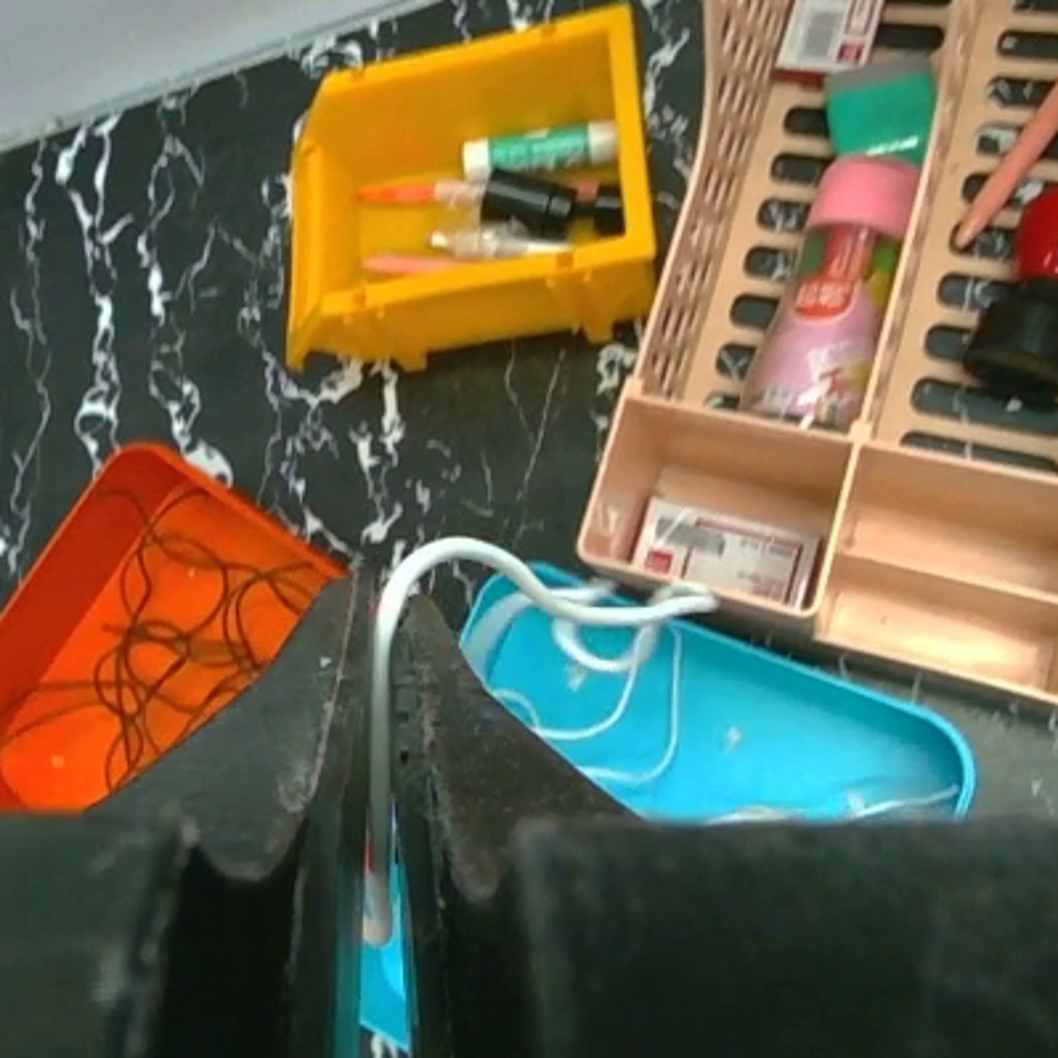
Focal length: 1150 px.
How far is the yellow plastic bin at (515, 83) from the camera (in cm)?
50.5
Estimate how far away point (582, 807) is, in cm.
7.6
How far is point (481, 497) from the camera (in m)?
0.52
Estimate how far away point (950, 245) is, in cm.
47.2
